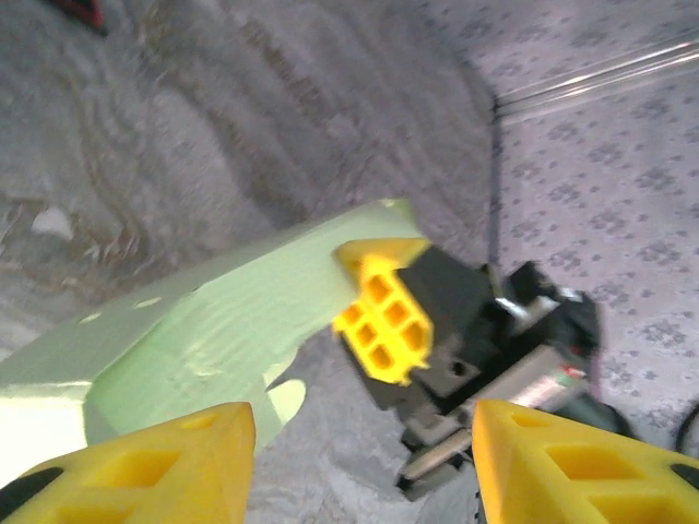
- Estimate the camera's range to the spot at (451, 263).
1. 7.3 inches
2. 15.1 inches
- 1
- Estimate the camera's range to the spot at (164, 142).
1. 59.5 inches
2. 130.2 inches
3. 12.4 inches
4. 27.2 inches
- 3
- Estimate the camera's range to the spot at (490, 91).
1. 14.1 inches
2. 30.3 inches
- 2
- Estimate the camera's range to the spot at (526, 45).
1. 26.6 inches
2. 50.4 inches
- 1
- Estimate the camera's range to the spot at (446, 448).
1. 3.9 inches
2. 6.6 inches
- 2
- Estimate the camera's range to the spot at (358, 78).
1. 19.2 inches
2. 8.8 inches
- 1
